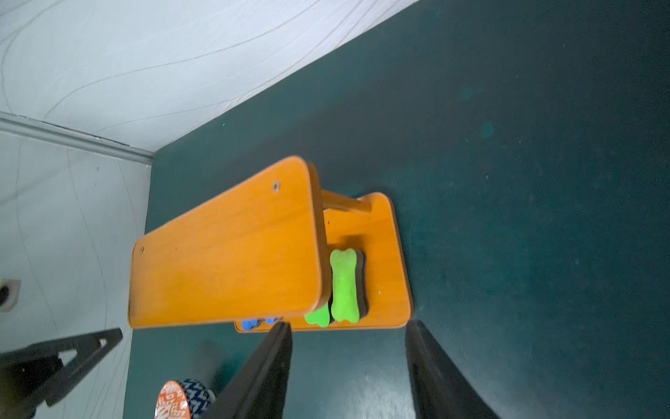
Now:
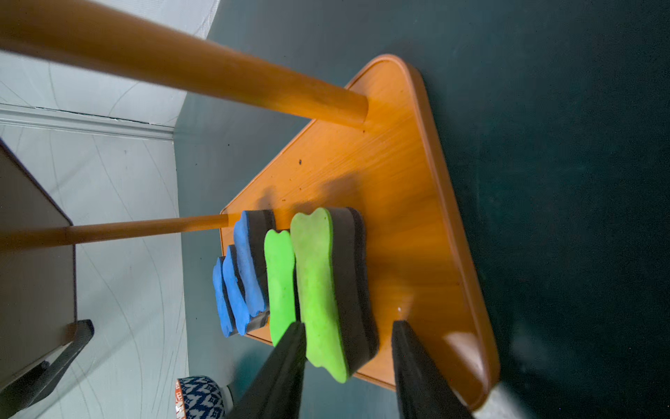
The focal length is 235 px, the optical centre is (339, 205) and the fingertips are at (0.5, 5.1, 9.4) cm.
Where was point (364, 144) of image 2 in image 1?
[364, 225]
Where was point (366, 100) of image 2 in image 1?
[368, 207]
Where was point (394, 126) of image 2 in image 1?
[380, 222]
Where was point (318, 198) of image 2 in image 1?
[339, 242]
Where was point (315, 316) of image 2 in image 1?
[342, 296]
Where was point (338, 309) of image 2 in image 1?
[356, 293]
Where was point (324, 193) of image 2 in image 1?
[343, 241]
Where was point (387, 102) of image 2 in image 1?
[380, 210]
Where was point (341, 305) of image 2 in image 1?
[357, 292]
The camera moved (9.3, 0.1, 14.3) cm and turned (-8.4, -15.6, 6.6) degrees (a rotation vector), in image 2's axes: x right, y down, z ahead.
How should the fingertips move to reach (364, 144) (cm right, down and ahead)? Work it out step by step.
Match in image 1: (364, 225)
Lens distortion: small
Without the rotation = (364, 225) rotated by (8.4, 15.6, -6.6) degrees = (433, 183)
Shift in x = 433 − 364 = 69 px
Pixels from centre = 433 − 339 = 94 px
Depth = (focal length × move right − pixels from centre × move ahead) / shift = (235 × 9.3 − 94 × 14.3) / 69 = (2185.5 − 1344.2) / 69 = 841.3 / 69 = 12.2 cm
Right of the camera ≈ 1.3 cm
Down from the camera ≈ -3.0 cm
From the fingertips = (right, down, depth) − fingertips = (1.3, -3.0, 12.2) − (0.5, 5.1, 9.4) = (0.8, -8.1, 2.8) cm
Between the fingers? no
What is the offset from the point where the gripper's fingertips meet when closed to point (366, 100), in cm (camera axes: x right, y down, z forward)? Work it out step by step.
Match in image 1: (368, 207)
Lens distortion: small
Without the rotation = (368, 207) rotated by (8.4, 15.6, -6.6) degrees = (436, 163)
Shift in x = 436 − 366 = 70 px
Pixels from centre = 436 − 339 = 97 px
Depth = (focal length × move right − pixels from centre × move ahead) / shift = (235 × 9.3 − 97 × 14.3) / 70 = (2185.5 − 1387.1) / 70 = 798.4 / 70 = 11.4 cm
Right of the camera ≈ 1.3 cm
Down from the camera ≈ -4.8 cm
From the fingertips = (right, down, depth) − fingertips = (1.3, -4.8, 11.4) − (0.5, 5.1, 9.4) = (0.8, -9.9, 2.0) cm
Between the fingers? no
